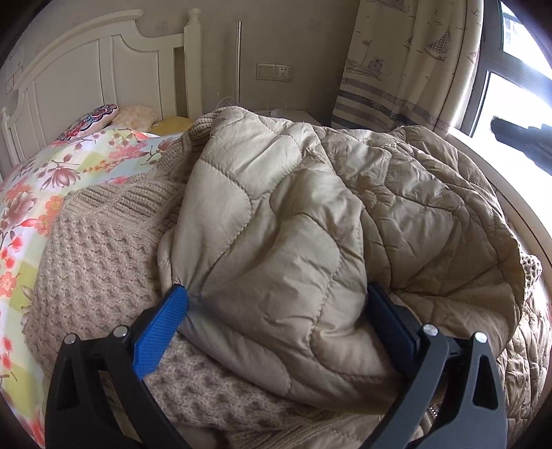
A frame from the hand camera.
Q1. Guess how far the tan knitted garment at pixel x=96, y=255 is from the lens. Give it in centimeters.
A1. 10 centimeters

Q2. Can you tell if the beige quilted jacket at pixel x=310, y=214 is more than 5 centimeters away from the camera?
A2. yes

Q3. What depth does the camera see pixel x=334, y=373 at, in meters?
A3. 0.07 meters

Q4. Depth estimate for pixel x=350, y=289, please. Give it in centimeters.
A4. 9 centimeters

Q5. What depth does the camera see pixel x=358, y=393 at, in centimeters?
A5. 6 centimeters

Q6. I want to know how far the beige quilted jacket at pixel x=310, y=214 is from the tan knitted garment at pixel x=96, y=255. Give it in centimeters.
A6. 13 centimeters

